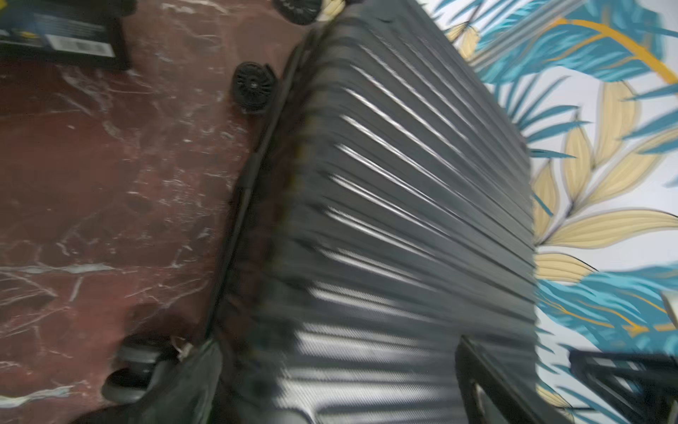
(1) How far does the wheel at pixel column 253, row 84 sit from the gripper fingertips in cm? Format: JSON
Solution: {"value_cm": 34.8}
